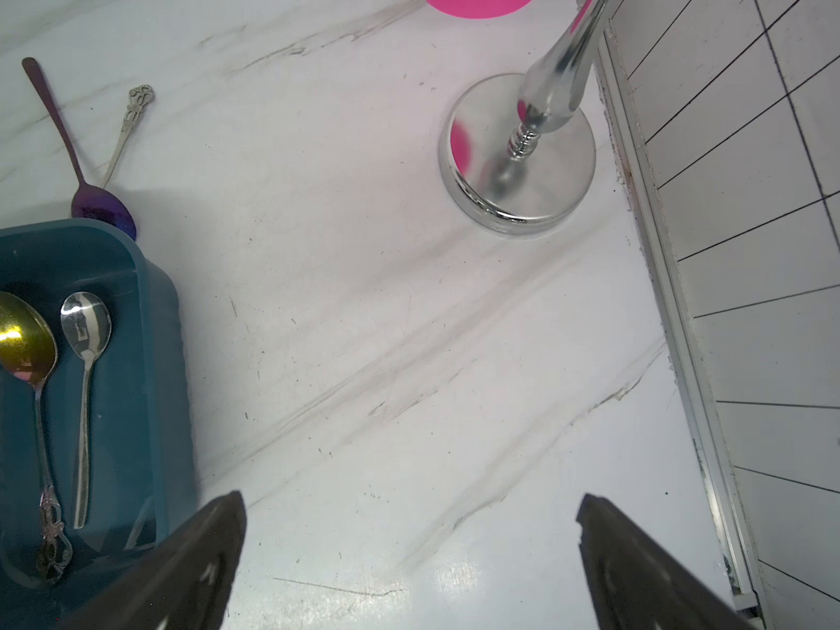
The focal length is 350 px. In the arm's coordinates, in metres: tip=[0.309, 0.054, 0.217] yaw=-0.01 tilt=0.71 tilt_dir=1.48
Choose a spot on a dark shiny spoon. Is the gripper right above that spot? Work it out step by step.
Dark shiny spoon: at (94, 204)
Going straight down, the gripper lands at: (394, 443)
Error right in the picture ≈ -0.255 m
Error up in the picture ≈ 0.177 m
Picture right, in the arm's axes = (cos(yaw), sin(yaw)) = (cos(-0.01), sin(-0.01)) = (1.000, -0.010)
Picture up, in the arm's axes = (-sin(yaw), cos(yaw)) = (0.010, 1.000)
Move = error right · picture right + error up · picture up = -0.255 · (1.000, -0.010) + 0.177 · (0.010, 1.000) = (-0.253, 0.180) m
New position = tip + move = (0.309, 0.054) + (-0.253, 0.180) = (0.056, 0.234) m
Distance to move = √((-0.253)² + 0.180²) = 0.310 m
Lined up (within 0.02 m)? 0.310 ≥ 0.02, so no
